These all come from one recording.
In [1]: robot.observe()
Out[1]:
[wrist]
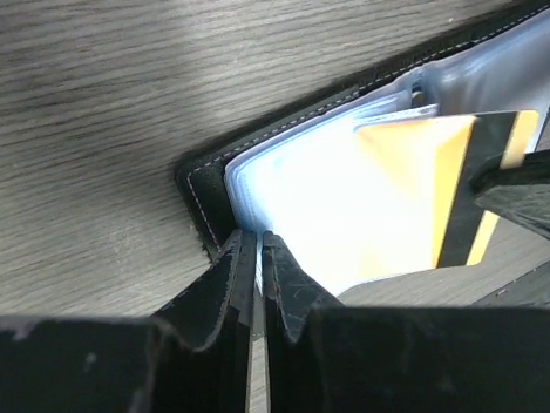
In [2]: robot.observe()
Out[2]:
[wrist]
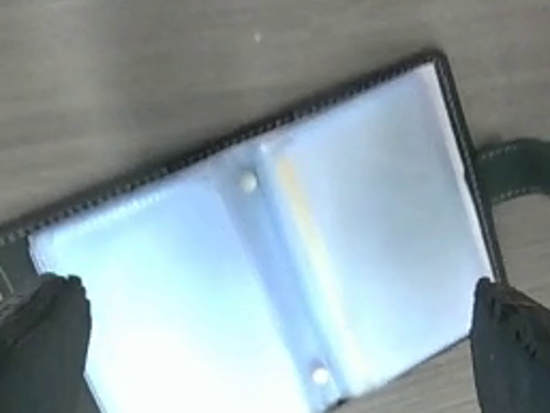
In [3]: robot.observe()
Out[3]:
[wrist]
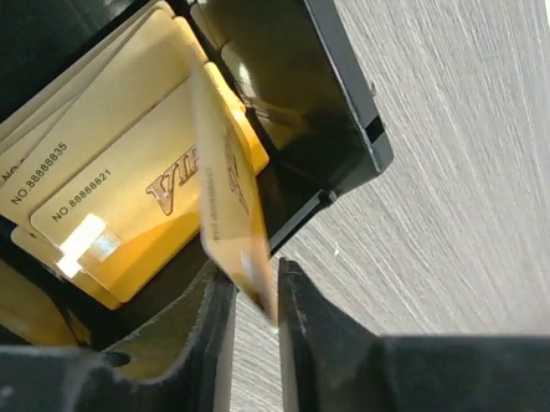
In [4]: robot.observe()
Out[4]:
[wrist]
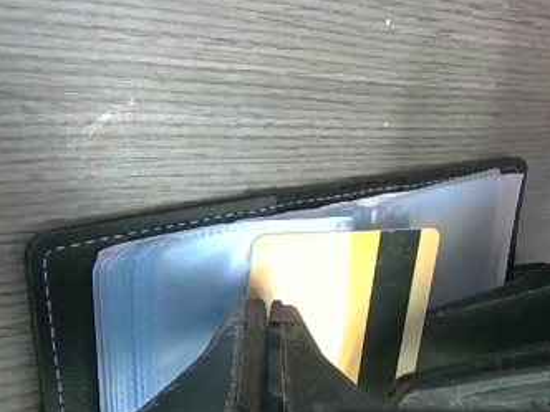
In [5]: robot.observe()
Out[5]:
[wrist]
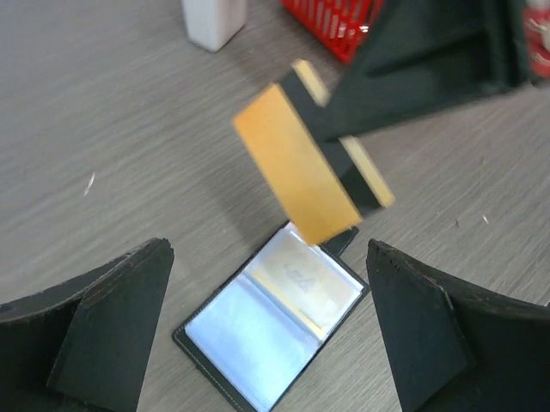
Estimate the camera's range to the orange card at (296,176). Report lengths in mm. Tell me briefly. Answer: 177 mm.
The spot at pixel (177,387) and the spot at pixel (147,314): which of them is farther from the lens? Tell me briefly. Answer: It would be the spot at pixel (177,387).
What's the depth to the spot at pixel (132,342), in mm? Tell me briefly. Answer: That's 109 mm.
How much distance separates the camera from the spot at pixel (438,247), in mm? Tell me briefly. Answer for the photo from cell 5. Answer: Close to 345 mm.
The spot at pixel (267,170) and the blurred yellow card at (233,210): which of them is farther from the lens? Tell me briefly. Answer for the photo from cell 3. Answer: The spot at pixel (267,170), it's more distant.
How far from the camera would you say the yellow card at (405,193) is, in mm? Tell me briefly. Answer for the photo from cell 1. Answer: Roughly 160 mm.
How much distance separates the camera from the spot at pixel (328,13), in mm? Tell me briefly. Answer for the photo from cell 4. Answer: Its depth is about 152 mm.
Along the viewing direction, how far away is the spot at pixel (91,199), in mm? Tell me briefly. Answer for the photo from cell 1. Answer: Close to 116 mm.
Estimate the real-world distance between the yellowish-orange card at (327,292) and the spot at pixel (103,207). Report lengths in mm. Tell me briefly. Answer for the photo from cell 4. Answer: They're about 63 mm apart.
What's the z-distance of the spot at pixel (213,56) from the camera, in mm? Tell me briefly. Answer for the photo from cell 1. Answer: Depth: 107 mm.
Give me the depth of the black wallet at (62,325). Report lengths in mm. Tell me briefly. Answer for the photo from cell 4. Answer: The camera is 127 mm from the black wallet at (62,325).
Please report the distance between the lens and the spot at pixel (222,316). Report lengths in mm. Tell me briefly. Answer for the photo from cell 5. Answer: 294 mm.
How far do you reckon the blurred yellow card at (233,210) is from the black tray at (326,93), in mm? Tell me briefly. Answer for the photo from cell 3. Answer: Just about 44 mm.
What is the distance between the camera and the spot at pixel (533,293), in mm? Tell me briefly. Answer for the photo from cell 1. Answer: Roughly 402 mm.
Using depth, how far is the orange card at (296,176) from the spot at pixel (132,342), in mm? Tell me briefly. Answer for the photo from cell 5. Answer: Just about 108 mm.
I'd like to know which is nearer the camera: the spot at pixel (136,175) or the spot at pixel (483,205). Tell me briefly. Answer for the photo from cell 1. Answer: The spot at pixel (136,175) is the nearer one.
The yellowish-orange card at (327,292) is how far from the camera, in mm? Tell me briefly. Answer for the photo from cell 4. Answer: Looks like 166 mm.
